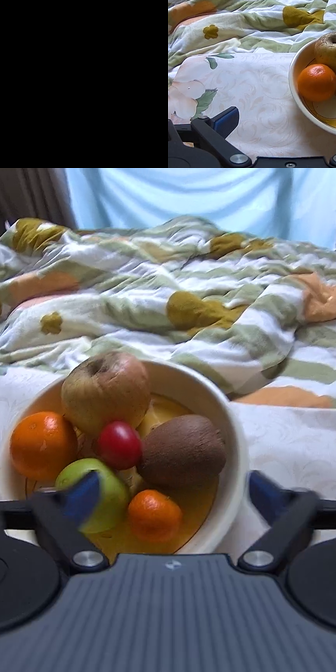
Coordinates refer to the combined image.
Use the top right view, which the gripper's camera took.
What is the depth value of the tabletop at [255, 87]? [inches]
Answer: roughly 11.6in
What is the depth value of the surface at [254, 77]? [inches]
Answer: roughly 12.2in
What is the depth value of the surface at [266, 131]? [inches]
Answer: roughly 9.7in
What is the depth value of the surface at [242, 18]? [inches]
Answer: roughly 26.6in
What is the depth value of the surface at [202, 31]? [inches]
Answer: roughly 26.4in
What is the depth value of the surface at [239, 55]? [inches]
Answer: roughly 13.9in
